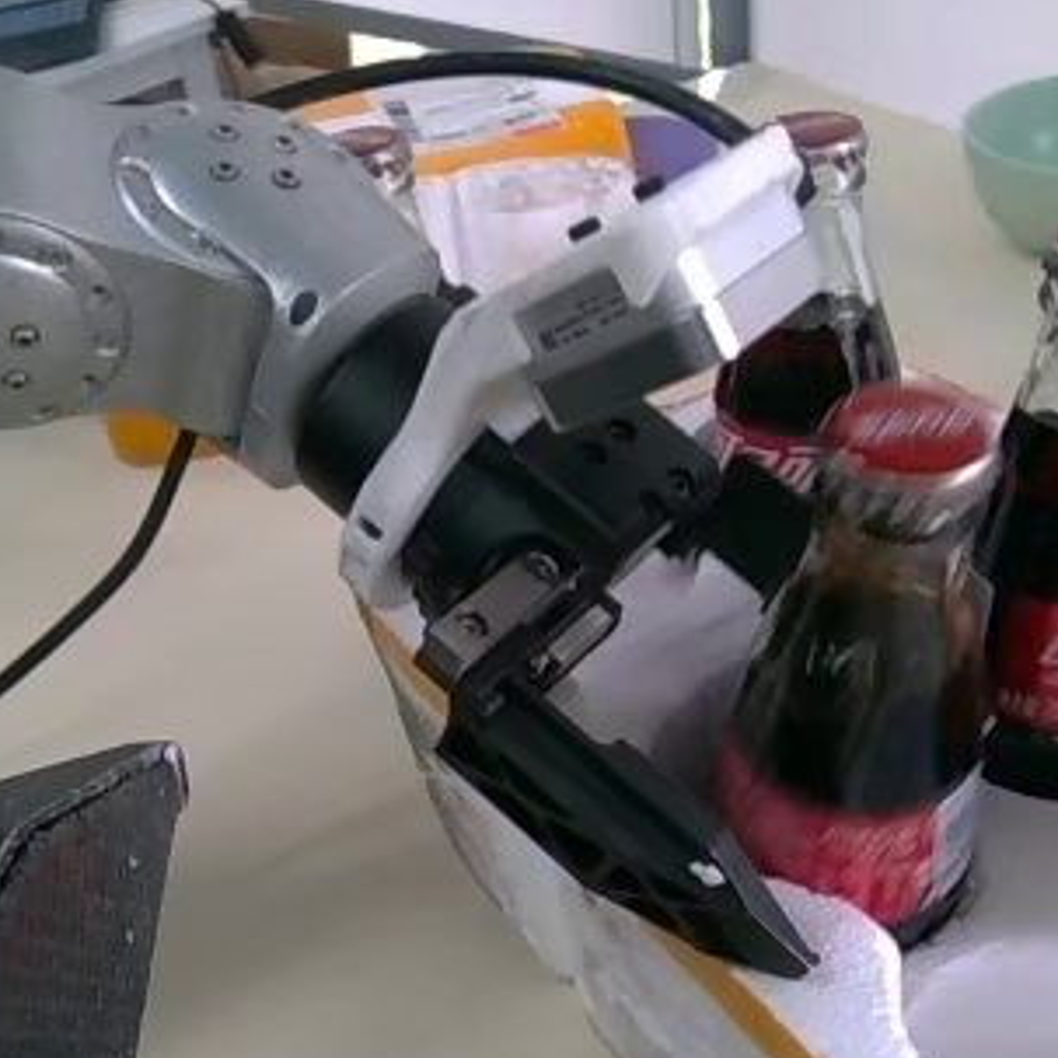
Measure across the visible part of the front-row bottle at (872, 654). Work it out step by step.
True span ≈ 4.4 cm
Edge pixels: (758, 642), (983, 667)
Span in the image = √((983 - 758)² + (667 - 642)²) = 226 px
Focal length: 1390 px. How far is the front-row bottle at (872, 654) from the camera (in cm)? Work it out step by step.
Distance = focal length × true span / span in the image = 1390 × 4.4 / 226 = 27.1 cm
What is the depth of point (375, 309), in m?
0.264
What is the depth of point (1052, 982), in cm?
26.3
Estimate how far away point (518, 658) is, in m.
0.246
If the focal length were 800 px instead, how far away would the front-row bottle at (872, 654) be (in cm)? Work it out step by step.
Distance = focal length × true span / span in the image = 800 × 4.4 / 226 = 15.6 cm
